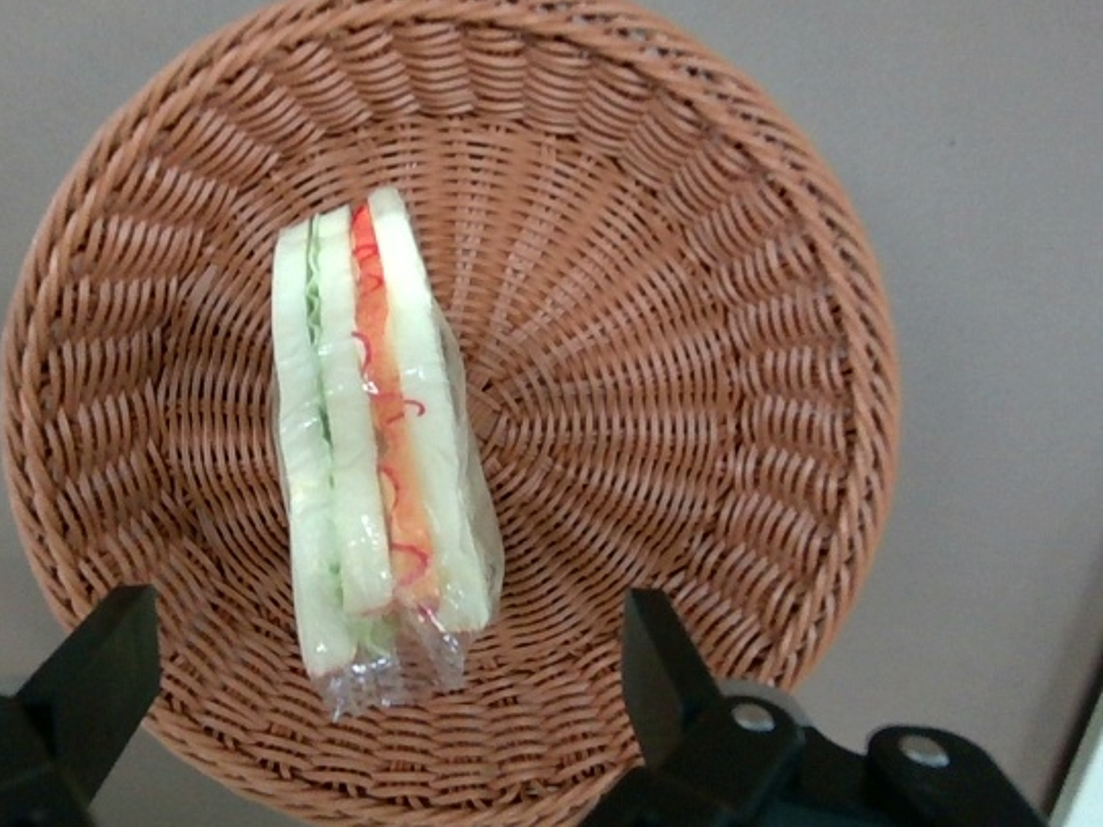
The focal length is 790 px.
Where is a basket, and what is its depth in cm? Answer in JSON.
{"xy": [656, 280], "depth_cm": 29.0}
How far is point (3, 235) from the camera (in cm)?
30.3
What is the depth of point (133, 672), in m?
0.138
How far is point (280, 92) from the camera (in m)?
0.258
